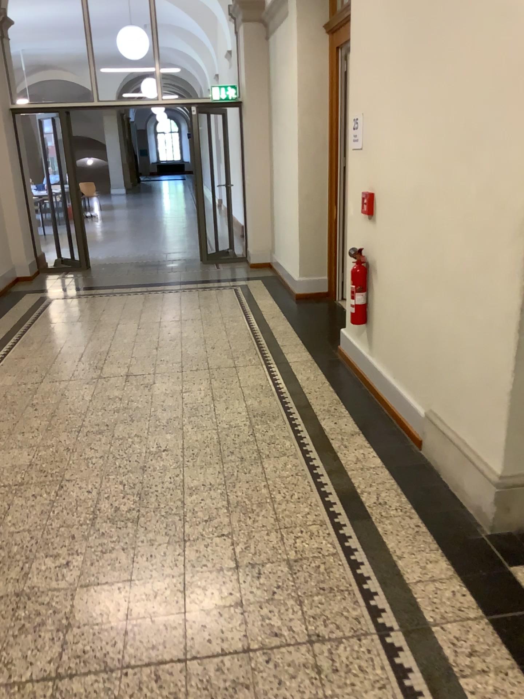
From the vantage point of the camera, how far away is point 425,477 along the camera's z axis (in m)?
2.79

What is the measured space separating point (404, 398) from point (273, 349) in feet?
5.06

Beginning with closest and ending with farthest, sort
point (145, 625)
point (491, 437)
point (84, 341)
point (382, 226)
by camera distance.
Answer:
1. point (145, 625)
2. point (491, 437)
3. point (382, 226)
4. point (84, 341)

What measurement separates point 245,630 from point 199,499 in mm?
824

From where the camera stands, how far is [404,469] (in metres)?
2.86

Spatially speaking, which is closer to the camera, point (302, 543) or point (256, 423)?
point (302, 543)

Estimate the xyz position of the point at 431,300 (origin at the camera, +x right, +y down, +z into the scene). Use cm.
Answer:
(84, -20, 286)

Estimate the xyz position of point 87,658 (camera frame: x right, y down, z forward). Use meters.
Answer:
(-0.55, 1.01, 1.85)

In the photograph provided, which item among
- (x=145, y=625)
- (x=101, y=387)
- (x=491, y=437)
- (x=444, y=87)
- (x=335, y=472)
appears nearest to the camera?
(x=145, y=625)

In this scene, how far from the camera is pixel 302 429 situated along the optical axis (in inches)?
132

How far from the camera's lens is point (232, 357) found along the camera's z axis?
177 inches

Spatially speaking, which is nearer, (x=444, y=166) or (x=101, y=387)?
(x=444, y=166)

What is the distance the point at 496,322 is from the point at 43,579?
78.9 inches

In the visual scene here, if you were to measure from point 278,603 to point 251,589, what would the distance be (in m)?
0.12

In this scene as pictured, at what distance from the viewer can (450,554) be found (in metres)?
2.24

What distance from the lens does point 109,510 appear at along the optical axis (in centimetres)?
262

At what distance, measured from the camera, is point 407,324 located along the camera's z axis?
3217 millimetres

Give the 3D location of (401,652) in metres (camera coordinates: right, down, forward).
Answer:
(0.44, 0.98, 1.82)

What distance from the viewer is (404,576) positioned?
84.3 inches

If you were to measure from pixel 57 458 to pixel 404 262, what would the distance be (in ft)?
7.09

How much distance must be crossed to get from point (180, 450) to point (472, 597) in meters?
1.65

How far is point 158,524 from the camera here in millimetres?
2514

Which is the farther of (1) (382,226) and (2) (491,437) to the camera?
(1) (382,226)
